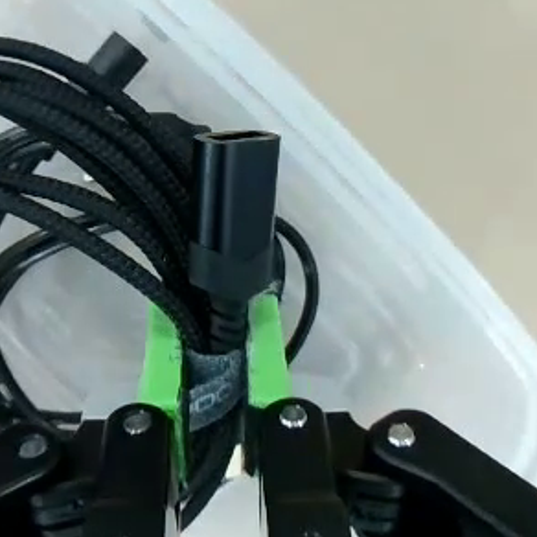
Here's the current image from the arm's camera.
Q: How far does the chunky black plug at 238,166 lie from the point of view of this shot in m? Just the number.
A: 0.129
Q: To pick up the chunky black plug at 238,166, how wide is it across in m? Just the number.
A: 0.017
